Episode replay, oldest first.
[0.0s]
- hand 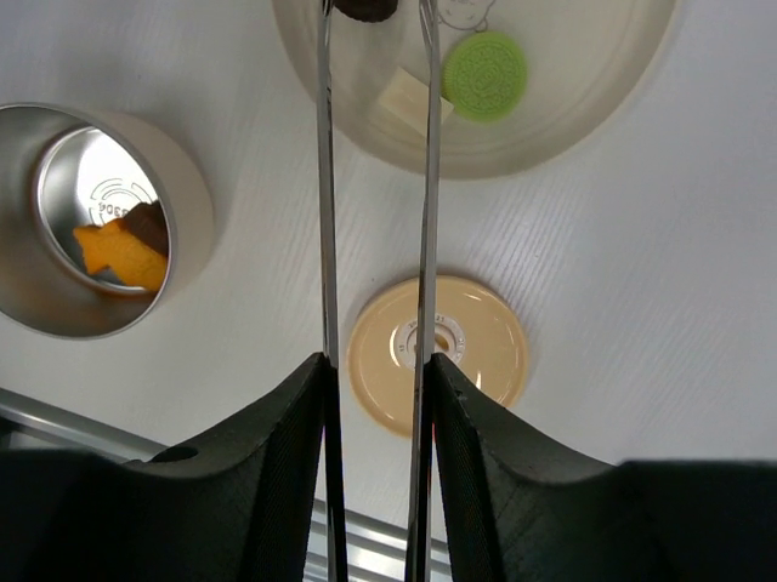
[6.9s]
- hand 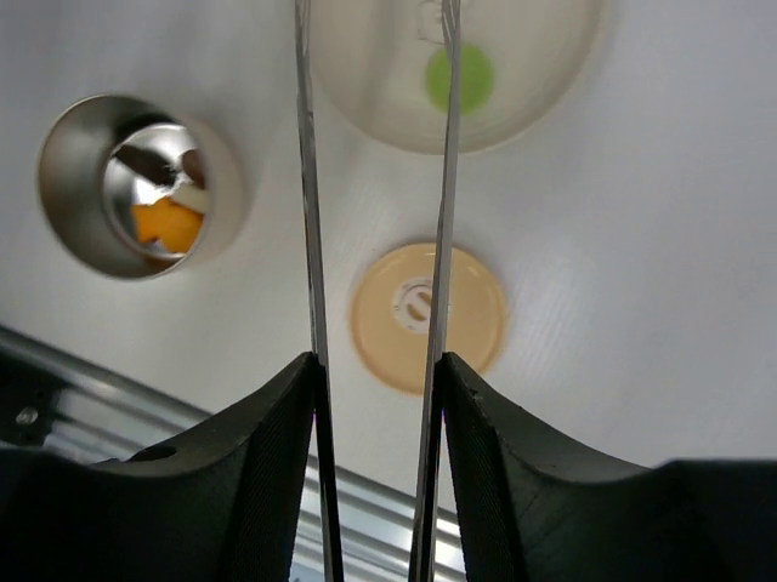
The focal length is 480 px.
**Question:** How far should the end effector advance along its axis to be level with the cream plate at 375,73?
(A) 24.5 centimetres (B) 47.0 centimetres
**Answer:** (A)

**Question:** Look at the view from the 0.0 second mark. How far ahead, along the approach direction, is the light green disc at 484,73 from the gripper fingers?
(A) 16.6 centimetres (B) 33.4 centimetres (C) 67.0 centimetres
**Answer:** (A)

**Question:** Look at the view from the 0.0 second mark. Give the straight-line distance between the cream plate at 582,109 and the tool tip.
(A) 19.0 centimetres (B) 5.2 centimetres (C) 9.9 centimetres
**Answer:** (A)

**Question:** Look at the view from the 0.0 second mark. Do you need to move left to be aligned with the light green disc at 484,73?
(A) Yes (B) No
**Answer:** (B)

